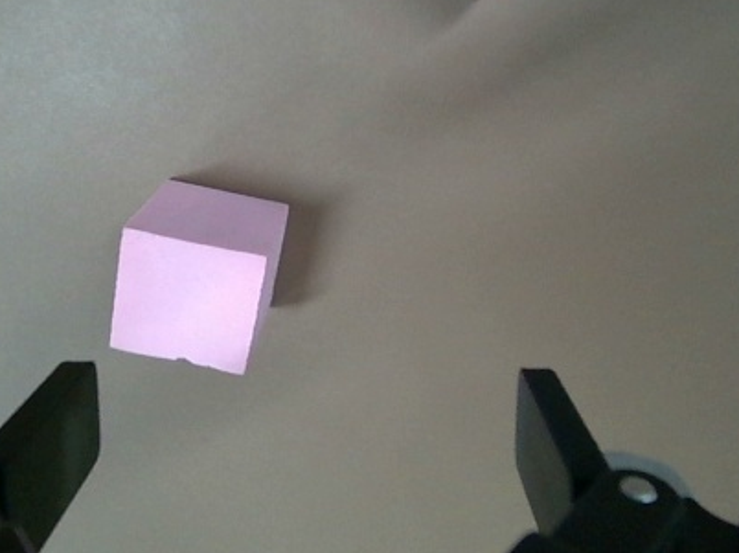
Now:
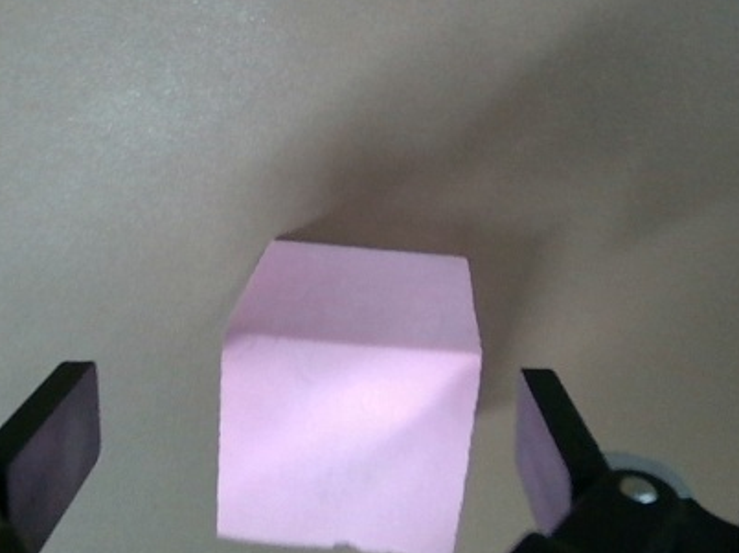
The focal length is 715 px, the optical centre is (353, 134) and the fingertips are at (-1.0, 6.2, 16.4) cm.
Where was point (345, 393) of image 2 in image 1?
[191, 271]
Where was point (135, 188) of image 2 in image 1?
[82, 135]
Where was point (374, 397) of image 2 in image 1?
[208, 275]
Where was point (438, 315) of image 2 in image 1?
[260, 234]
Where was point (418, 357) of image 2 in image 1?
[238, 255]
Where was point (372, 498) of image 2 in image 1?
[200, 333]
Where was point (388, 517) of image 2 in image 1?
[209, 345]
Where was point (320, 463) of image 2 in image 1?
[173, 311]
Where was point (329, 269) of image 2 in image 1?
[199, 200]
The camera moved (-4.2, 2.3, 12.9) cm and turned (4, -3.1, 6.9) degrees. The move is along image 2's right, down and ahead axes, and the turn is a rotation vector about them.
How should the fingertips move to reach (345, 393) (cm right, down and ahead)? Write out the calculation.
In image 1: (191, 271)
Lens distortion: small
Without the rotation = (191, 271) rotated by (-4, 3.1, -6.9) degrees = (249, 338)
Disparity in x = 249 − 345 = -96 px
Pixels from centre = 249 − 353 = -104 px
Depth = (focal length × move right − pixels from centre × move ahead) ÷ disparity = (715 × (-4.2) − (-104) × 12.9) ÷ (-96) = (-3003 − (-1341.6)) ÷ (-96) = -1661.4 ÷ (-96) = 17.3 cm
Right of the camera = (x − centre x) × depth ÷ focal length = (345 − 353) × 17.3 ÷ 715 = -0.2 cm
Down from the camera = (y − centre y) × depth ÷ focal length = (393 − 134) × 17.3 ÷ 715 = 6.3 cm
From the fingertips = (right, down, depth) − fingertips = (-0.2, 6.3, 17.3) − (-1.0, 6.2, 16.4) = (0.8, 0.1, 0.9) cm
If I closed now, would that point be between the fingertips? maybe
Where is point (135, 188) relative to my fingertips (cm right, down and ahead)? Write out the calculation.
In image 1: (82, 135)
Lens distortion: small
Without the rotation = (82, 135) rotated by (-4, 3.1, -6.9) degrees = (129, 214)
Disparity in y = 214 − 188 = 26 px
Pixels from centre = 214 − 134 = 80 px
Depth = (focal length × move down − pixels from centre × move ahead) ÷ disparity = (715 × 2.3 − 80 × 12.9) ÷ 26 = (1644.5 − 1032) ÷ 26 = 612.5 ÷ 26 = 23.6 cm
Right of the camera = (x − centre x) × depth ÷ focal length = (135 − 353) × 23.6 ÷ 715 = -7.2 cm
Down from the camera = (y − centre y) × depth ÷ focal length = (188 − 134) × 23.6 ÷ 715 = 1.8 cm
From the fingertips = (right, down, depth) − fingertips = (-7.2, 1.8, 23.6) − (-1.0, 6.2, 16.4) = (-6.2, -4.4, 7.2) cm
If I closed now, would that point be between the fingertips? no
